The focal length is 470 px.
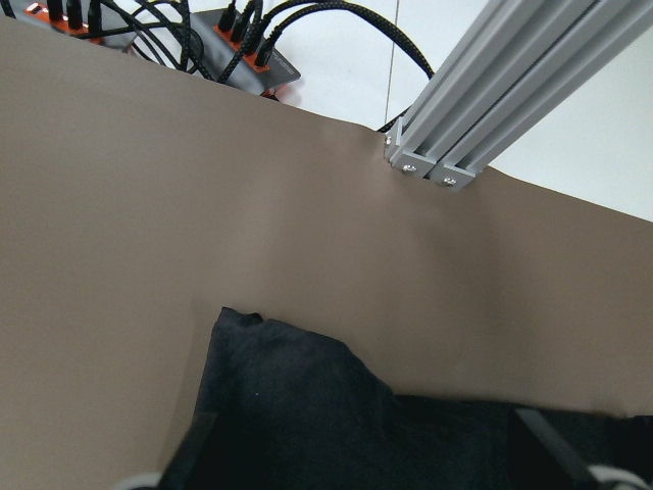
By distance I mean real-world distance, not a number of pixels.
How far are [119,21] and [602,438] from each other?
1.504 feet

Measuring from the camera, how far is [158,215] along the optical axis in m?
0.280

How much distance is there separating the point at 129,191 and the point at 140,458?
14.7cm

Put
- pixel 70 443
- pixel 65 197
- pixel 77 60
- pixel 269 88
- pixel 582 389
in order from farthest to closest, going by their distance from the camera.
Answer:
pixel 269 88 → pixel 582 389 → pixel 77 60 → pixel 65 197 → pixel 70 443

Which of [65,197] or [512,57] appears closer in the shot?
[512,57]

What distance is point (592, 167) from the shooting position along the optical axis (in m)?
0.522

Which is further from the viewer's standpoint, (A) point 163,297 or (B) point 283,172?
(B) point 283,172

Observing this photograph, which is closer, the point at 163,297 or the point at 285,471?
the point at 285,471

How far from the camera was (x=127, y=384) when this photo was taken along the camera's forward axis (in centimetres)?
23.9

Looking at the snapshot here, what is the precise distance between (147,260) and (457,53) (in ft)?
0.691

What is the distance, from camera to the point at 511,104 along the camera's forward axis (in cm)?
27.2

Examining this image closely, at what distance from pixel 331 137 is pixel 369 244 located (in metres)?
0.083

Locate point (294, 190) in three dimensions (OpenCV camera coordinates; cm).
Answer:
(-2.2, -3.8, 31.6)

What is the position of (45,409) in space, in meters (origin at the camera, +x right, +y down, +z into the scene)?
(-0.133, 0.077, 0.223)

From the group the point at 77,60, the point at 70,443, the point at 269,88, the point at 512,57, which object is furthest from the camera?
the point at 269,88

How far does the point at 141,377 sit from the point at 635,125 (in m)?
0.618

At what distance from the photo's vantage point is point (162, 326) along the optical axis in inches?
10.11

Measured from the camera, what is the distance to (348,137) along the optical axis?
0.343m

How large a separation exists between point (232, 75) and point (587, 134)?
0.405 m

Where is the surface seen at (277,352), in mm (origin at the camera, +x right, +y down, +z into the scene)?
(-27, 57, 256)

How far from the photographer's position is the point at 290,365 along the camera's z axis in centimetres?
25.4

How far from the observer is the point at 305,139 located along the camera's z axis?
332 millimetres

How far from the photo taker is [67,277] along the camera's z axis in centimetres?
25.1
